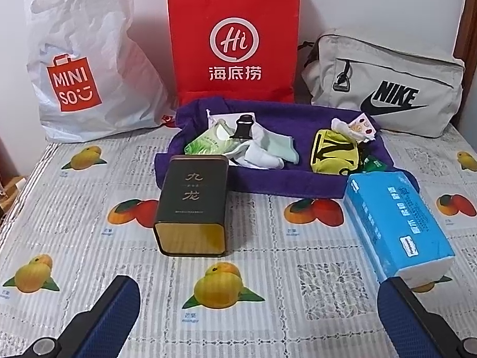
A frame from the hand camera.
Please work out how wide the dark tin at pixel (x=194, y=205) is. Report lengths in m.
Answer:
Around 0.08 metres across.
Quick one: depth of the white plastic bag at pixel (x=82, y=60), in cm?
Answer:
41 centimetres, roughly.
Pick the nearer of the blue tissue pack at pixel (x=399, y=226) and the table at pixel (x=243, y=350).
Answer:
I'd say the table.
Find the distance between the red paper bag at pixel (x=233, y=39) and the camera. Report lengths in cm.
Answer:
Its depth is about 51 centimetres.
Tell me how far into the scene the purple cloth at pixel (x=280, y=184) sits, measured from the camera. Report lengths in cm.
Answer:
45 centimetres from the camera.
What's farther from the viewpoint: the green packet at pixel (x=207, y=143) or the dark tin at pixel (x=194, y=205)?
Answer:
The green packet is farther.
